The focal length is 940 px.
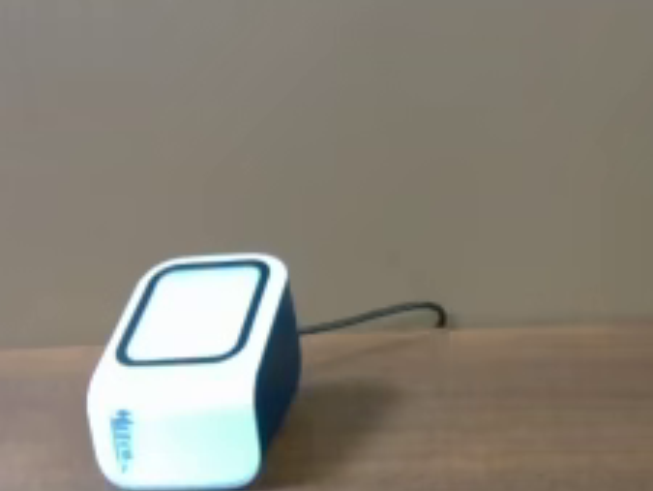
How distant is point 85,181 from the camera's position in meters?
0.682

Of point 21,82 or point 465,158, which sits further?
point 21,82

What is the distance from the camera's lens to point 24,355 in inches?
28.33

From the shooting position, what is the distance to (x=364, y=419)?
54.0 cm

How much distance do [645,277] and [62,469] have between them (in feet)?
1.213

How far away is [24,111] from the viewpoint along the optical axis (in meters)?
0.675

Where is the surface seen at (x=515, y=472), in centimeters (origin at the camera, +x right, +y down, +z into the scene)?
(9.4, 11.3, 45.6)

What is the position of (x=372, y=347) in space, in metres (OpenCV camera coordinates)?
(0.033, 0.068, 0.630)

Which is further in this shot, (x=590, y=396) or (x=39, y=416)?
(x=39, y=416)

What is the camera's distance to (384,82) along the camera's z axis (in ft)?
1.967

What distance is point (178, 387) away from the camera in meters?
0.486

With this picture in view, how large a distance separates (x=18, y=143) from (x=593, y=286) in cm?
39.3

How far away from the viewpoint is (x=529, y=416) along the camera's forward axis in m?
0.504

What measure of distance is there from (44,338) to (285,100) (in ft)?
0.873

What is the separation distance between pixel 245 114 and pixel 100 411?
0.223m

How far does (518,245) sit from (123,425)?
27.0 centimetres

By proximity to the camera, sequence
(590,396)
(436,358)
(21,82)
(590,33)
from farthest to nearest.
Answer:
(21,82)
(436,358)
(590,33)
(590,396)

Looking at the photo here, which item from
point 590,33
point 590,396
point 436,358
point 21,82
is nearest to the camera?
point 590,396

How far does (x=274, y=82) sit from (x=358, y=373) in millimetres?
189

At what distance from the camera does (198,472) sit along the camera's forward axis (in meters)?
0.490

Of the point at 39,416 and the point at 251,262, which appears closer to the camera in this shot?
the point at 251,262

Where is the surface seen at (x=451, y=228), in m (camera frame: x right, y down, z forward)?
(0.083, -0.011, 0.620)

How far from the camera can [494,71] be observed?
57.7 centimetres
